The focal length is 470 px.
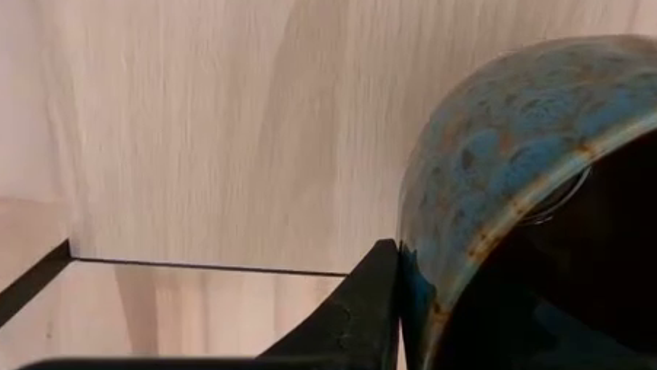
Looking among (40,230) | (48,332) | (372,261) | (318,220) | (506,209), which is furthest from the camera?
(48,332)

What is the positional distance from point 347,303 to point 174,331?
23.5cm

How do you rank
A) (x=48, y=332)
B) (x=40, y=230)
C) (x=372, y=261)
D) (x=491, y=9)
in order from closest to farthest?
(x=372, y=261)
(x=491, y=9)
(x=40, y=230)
(x=48, y=332)

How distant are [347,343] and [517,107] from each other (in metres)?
0.052

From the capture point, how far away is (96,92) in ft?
0.649

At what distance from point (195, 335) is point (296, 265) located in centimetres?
8.4

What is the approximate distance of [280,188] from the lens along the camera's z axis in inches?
8.62

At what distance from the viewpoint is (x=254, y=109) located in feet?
0.662

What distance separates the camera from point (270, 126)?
20.5 cm

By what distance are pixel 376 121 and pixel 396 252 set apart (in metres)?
0.115

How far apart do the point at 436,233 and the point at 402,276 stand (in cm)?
1.5

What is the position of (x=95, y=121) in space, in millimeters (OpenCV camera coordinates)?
(-95, -26, 204)

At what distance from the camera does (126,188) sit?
0.717 ft

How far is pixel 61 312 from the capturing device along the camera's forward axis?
0.277 meters

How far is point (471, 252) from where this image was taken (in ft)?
0.226

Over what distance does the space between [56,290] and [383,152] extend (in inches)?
7.68

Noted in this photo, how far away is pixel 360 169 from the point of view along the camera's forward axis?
214 mm

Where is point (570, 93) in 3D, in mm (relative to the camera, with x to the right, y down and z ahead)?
(42, -16, 77)

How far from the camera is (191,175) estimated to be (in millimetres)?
215

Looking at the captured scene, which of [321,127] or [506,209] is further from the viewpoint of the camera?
[321,127]

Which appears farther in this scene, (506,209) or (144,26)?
(144,26)

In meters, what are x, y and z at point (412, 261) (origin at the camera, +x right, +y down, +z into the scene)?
(0.016, 0.014, 0.085)

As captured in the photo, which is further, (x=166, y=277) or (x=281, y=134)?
(x=166, y=277)
